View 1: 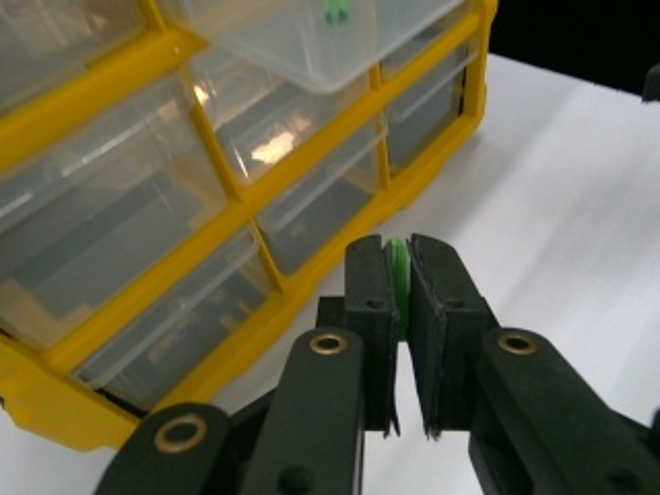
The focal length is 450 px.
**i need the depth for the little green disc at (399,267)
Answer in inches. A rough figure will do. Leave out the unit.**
4

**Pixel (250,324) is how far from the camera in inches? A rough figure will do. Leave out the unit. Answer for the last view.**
12

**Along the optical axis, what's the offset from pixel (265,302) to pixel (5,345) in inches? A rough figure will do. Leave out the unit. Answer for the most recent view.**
-5

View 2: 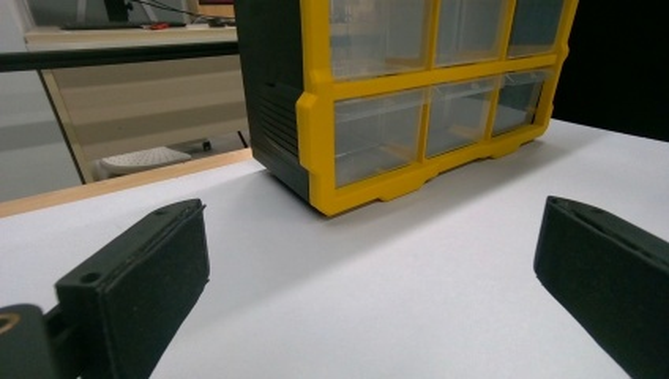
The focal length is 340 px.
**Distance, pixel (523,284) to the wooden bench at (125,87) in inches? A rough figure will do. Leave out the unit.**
57

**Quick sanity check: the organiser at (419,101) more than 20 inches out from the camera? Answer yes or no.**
No

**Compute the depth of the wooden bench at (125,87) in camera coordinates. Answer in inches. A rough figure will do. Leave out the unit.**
50

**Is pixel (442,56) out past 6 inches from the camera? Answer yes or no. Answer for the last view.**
Yes

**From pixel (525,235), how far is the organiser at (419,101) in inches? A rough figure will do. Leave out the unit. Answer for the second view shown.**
6

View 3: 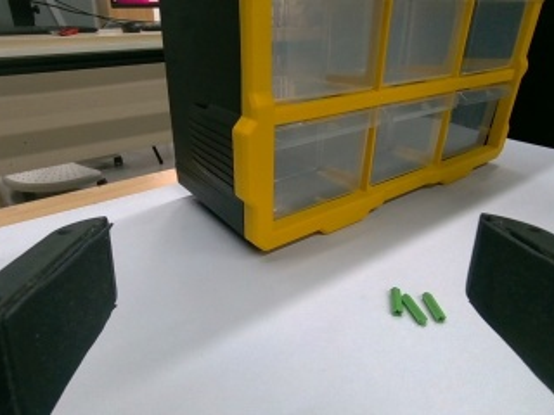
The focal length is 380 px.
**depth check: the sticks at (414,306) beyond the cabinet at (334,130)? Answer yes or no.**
No

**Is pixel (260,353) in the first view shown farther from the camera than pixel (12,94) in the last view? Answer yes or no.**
No

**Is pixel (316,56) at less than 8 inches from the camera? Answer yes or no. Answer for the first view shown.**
Yes

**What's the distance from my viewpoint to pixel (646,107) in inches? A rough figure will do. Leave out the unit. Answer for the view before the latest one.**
39

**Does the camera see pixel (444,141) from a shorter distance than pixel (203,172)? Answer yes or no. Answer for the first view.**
No

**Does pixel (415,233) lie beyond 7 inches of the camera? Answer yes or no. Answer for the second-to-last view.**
Yes

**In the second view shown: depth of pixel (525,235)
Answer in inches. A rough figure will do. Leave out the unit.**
11

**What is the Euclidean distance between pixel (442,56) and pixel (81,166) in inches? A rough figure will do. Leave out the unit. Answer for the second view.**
53

